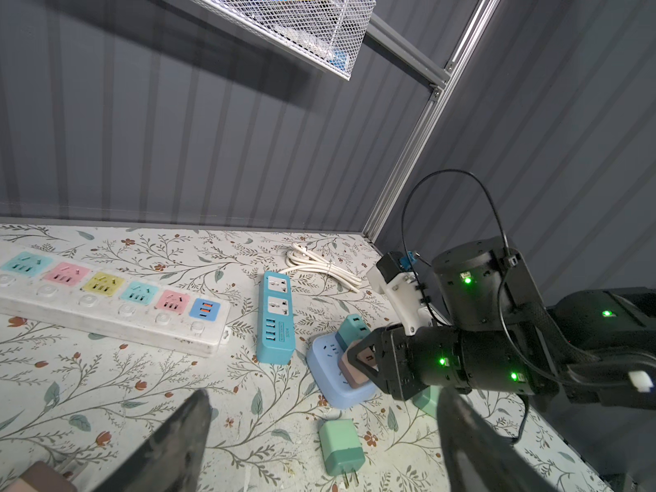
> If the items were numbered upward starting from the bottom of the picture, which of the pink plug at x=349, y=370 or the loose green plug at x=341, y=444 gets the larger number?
the pink plug
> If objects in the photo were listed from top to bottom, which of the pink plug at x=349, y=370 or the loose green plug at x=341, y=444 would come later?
the loose green plug
